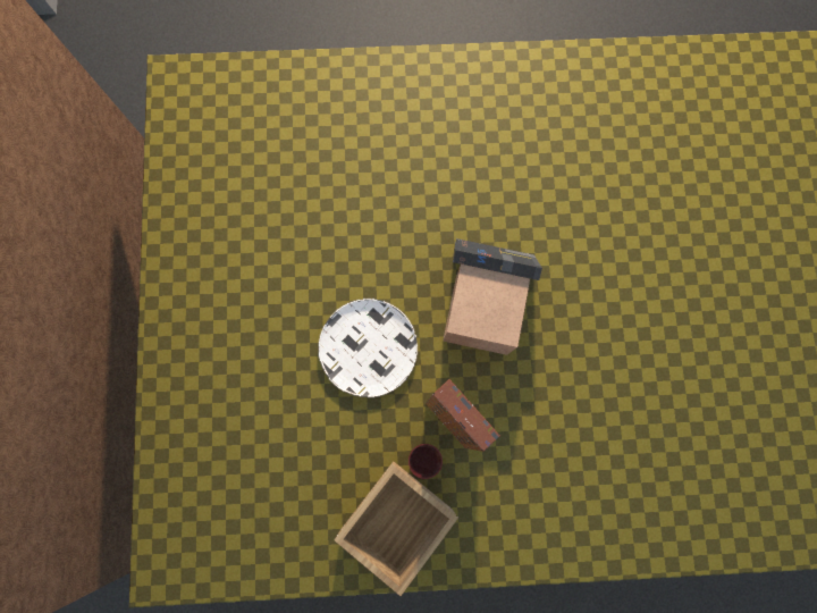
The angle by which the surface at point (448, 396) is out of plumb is 90 deg.
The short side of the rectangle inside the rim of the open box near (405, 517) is 99 millimeters.
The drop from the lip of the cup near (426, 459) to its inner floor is 37 millimeters.
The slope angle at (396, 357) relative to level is 0 deg.
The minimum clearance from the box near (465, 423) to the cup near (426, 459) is 34 millimeters.
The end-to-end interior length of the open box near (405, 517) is 112 millimeters.
